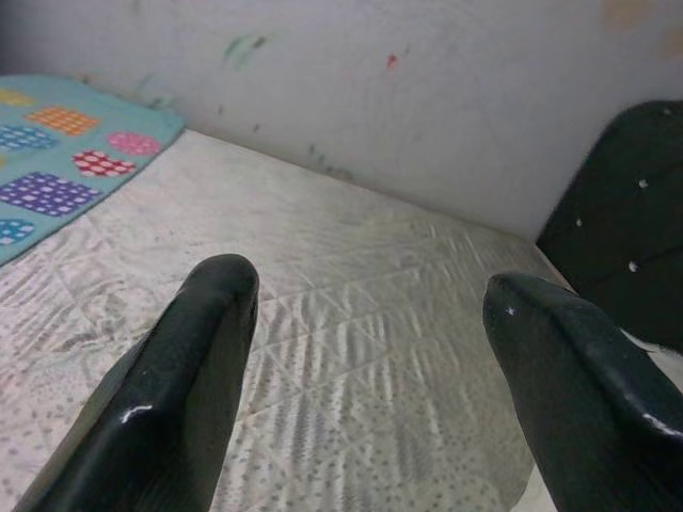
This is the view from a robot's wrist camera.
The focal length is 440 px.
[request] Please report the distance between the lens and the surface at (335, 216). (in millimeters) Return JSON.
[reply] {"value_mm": 1070}
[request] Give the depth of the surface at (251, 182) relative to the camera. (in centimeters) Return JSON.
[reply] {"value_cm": 106.4}
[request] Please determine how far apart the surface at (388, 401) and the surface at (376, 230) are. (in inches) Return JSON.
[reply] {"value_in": 21.2}
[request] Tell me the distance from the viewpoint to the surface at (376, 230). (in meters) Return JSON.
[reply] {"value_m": 1.079}
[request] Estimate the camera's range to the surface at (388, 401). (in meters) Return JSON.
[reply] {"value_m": 0.611}
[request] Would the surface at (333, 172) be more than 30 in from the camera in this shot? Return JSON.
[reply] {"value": true}
